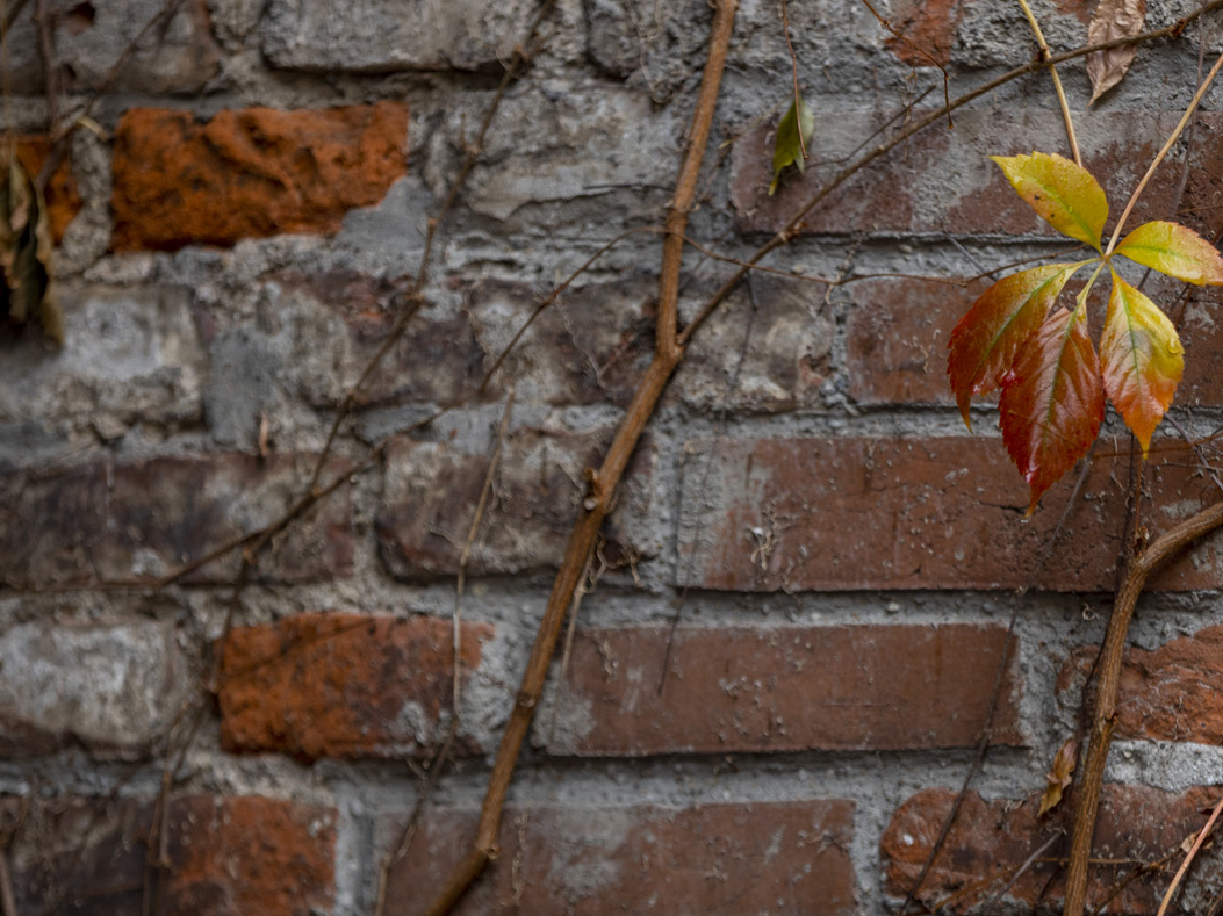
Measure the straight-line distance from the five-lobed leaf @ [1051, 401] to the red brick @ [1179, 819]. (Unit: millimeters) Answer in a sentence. The straight-line distance between the five-lobed leaf @ [1051, 401] and the red brick @ [1179, 819] is 192mm.
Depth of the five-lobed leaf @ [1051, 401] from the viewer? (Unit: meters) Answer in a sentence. The five-lobed leaf @ [1051, 401] lies at roughly 0.534m from the camera.
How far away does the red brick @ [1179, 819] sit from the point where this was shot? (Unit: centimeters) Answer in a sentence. The camera is separated from the red brick @ [1179, 819] by 57.7cm.
